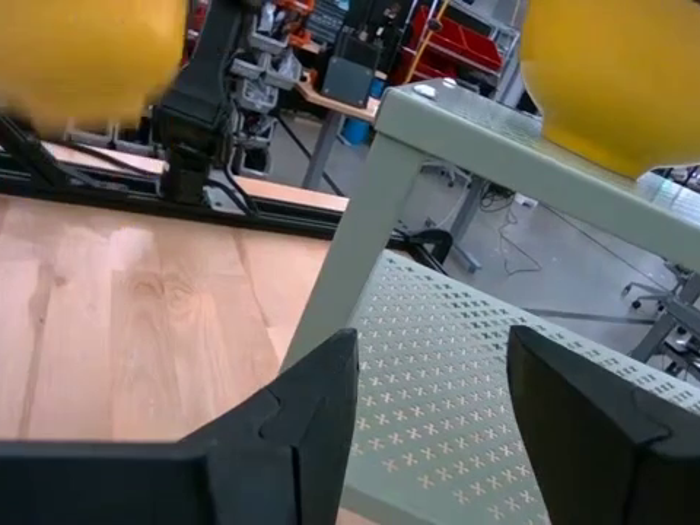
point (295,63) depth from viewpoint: 209.7 cm
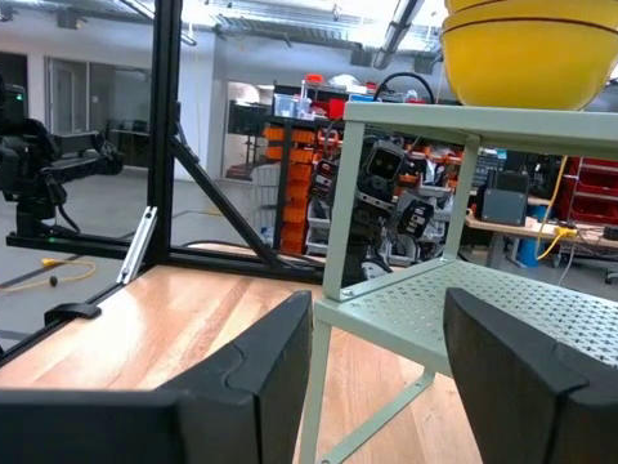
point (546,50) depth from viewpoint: 23.6 cm
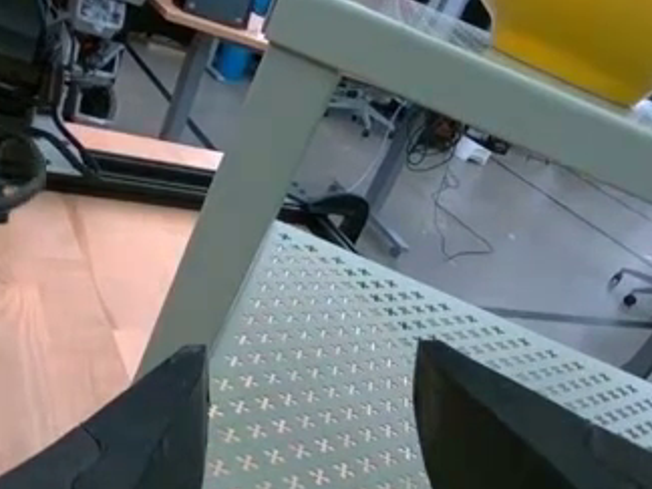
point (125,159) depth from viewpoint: 67.4 cm
